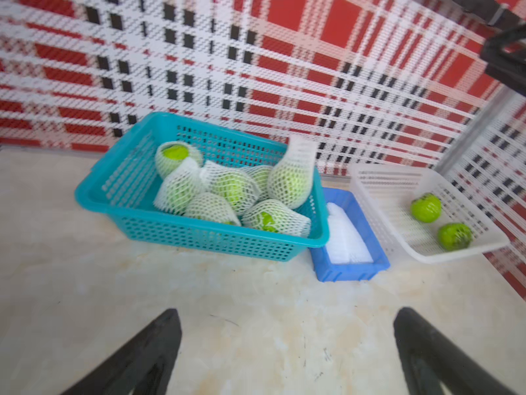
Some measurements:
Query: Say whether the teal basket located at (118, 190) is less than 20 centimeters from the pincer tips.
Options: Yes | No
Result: No
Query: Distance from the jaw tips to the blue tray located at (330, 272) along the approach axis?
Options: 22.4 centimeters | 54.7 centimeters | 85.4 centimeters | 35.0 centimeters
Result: 22.4 centimeters
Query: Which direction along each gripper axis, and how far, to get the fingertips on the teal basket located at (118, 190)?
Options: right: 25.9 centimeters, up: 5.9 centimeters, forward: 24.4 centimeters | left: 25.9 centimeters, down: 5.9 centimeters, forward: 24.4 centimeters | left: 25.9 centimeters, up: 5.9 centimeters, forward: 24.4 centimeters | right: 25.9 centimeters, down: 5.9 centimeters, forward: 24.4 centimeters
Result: left: 25.9 centimeters, down: 5.9 centimeters, forward: 24.4 centimeters
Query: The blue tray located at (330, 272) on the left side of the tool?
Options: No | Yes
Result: No
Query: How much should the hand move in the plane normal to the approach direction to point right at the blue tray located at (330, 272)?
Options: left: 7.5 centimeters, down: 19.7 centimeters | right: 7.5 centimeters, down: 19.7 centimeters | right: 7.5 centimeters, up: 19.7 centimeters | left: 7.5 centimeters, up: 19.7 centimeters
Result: right: 7.5 centimeters, down: 19.7 centimeters
